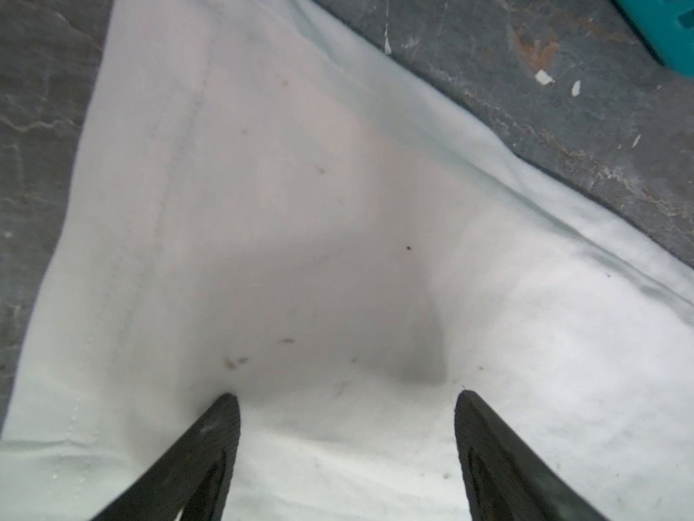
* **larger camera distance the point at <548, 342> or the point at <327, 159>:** point at <548, 342>
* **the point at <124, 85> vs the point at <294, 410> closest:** point at <124, 85>
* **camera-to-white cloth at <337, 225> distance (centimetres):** 9.7
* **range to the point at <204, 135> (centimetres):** 8.7
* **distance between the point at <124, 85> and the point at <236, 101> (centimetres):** 3.0
